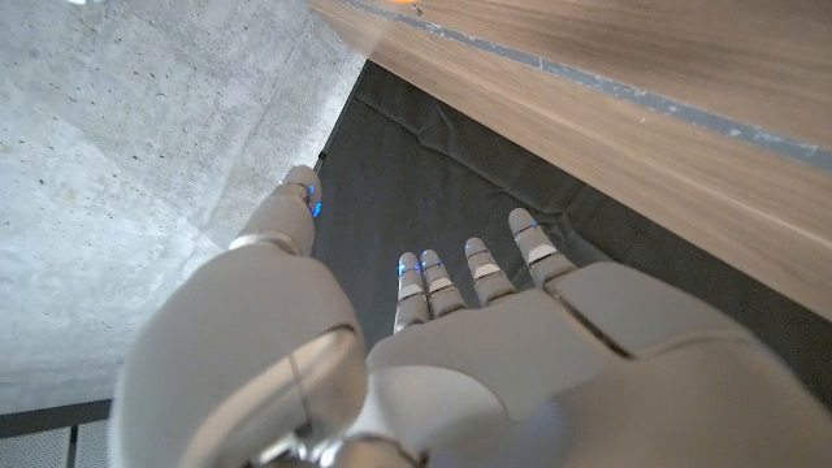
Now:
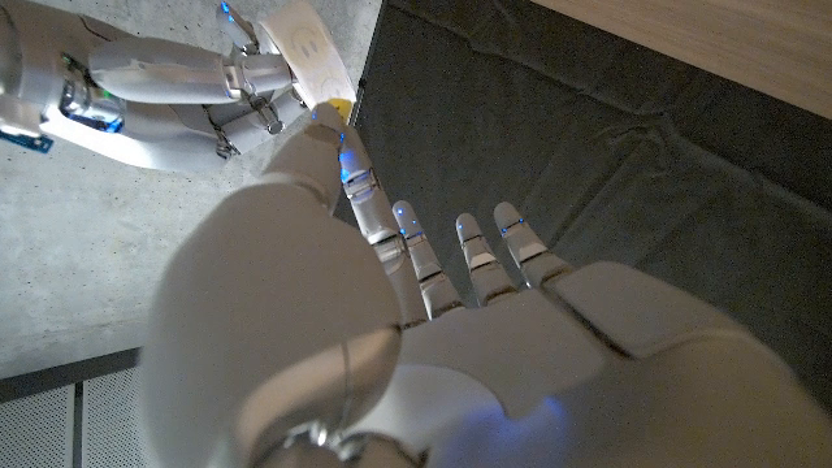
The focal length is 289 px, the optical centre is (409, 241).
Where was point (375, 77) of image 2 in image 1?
[334, 152]
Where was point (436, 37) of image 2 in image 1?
[391, 129]
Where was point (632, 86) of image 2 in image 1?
[539, 189]
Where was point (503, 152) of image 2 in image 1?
[439, 231]
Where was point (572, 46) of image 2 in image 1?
[496, 152]
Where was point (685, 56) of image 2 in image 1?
[574, 171]
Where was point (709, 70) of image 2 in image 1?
[591, 185]
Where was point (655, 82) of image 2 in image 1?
[556, 188]
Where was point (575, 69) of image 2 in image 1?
[497, 170]
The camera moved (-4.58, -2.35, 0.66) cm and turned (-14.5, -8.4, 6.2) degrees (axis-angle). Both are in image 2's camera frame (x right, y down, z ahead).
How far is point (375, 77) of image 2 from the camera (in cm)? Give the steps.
In image 1: (334, 152)
Lens distortion: small, but non-square pixels can throw off triangulation
Depth ≈ 90.5 cm
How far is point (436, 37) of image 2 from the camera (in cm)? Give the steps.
In image 1: (391, 129)
Lens distortion: small, but non-square pixels can throw off triangulation
Depth ≈ 71.3 cm
